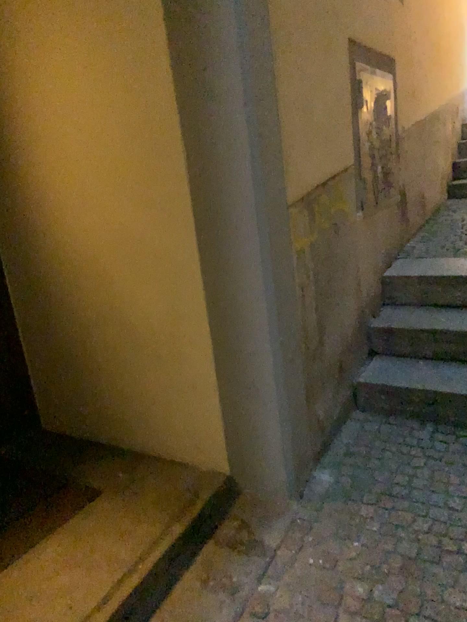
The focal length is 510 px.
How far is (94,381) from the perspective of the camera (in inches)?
89.0

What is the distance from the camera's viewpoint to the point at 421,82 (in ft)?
11.8

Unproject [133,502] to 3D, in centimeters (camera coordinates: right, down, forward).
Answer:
(-37, 74, 190)

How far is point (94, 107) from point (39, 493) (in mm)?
1489

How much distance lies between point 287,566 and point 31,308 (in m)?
1.54

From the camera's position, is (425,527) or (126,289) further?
(126,289)

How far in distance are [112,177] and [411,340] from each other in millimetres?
1691

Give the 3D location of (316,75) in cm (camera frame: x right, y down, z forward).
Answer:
(32, -89, 199)

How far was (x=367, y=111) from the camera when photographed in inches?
101

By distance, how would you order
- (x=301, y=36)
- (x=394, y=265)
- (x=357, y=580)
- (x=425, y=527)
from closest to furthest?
(x=357, y=580)
(x=425, y=527)
(x=301, y=36)
(x=394, y=265)

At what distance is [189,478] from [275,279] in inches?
34.8

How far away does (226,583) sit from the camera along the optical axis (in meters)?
1.58

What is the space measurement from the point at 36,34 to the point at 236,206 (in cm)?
102

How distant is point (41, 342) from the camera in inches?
93.7

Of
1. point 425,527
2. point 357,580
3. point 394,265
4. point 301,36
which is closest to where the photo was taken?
point 357,580

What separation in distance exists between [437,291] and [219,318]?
1.48 meters

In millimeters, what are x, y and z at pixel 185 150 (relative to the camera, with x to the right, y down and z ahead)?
(-156, -505, 1690)

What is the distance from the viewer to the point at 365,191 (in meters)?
2.58

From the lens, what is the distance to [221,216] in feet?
5.54

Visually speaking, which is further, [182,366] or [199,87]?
[182,366]

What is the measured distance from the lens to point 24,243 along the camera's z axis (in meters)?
2.26

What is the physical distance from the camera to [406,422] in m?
2.33
